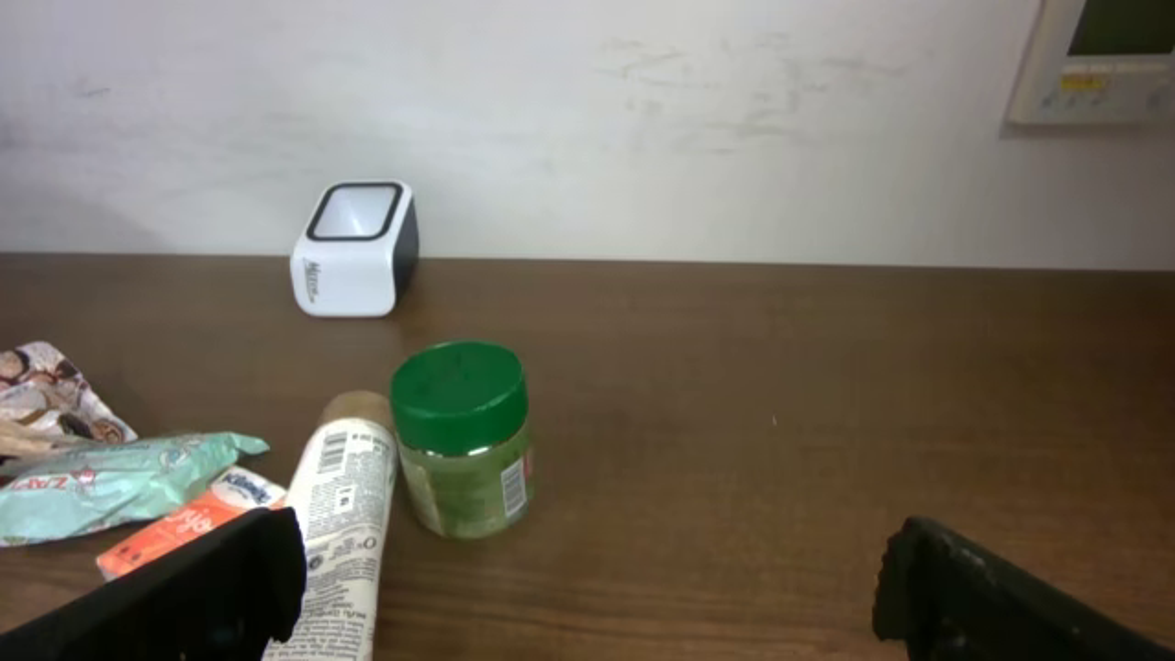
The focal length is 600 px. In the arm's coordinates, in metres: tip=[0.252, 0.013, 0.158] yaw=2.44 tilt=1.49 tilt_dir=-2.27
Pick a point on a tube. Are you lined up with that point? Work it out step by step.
Tube: at (344, 476)
Where the gripper would land if lowered vertically: below the picture
Offset right in the picture: about -0.121 m
Offset up in the picture: about 0.149 m
Picture right, in the arm's axes = (cos(yaw), sin(yaw)) = (cos(2.44), sin(2.44)) = (-0.764, 0.645)
Picture up, in the arm's axes = (-sin(yaw), cos(yaw)) = (-0.645, -0.764)
Move = offset right * picture right + offset up * picture up = -0.121 * (-0.764, 0.645) + 0.149 * (-0.645, -0.764) = (-0.004, -0.192) m
Target = tip + move = (0.252, 0.013) + (-0.004, -0.192) = (0.248, -0.179) m
Distance to move = sqrt((-0.004)^2 + (-0.192)^2) = 0.192 m
Lined up (within 0.02 m)? 0.192 >= 0.02, so no
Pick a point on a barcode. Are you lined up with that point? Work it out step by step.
Barcode: at (511, 476)
Where the gripper would land if lowered vertically: below the picture
Offset right in the picture: about -0.041 m
Offset up in the picture: about 0.157 m
Picture right, in the arm's axes = (cos(yaw), sin(yaw)) = (cos(2.44), sin(2.44)) = (-0.764, 0.645)
Picture up, in the arm's axes = (-sin(yaw), cos(yaw)) = (-0.645, -0.764)
Move = offset right * picture right + offset up * picture up = -0.041 * (-0.764, 0.645) + 0.157 * (-0.645, -0.764) = (-0.070, -0.146) m
Target = tip + move = (0.252, 0.013) + (-0.070, -0.146) = (0.182, -0.133) m
Distance to move = sqrt((-0.070)^2 + (-0.146)^2) = 0.162 m
Lined up (within 0.02 m)? 0.162 >= 0.02, so no
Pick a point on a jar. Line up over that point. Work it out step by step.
Jar: at (459, 384)
Where the gripper would land if lowered vertically: below the picture
Offset right in the picture: about -0.064 m
Offset up in the picture: about 0.170 m
Picture right, in the arm's axes = (cos(yaw), sin(yaw)) = (cos(2.44), sin(2.44)) = (-0.764, 0.645)
Picture up, in the arm's axes = (-sin(yaw), cos(yaw)) = (-0.645, -0.764)
Move = offset right * picture right + offset up * picture up = -0.064 * (-0.764, 0.645) + 0.170 * (-0.645, -0.764) = (-0.061, -0.171) m
Target = tip + move = (0.252, 0.013) + (-0.061, -0.171) = (0.191, -0.158) m
Distance to move = sqrt((-0.061)^2 + (-0.171)^2) = 0.182 m
Lined up before the move (within 0.02 m)? 0.182 >= 0.02, so no
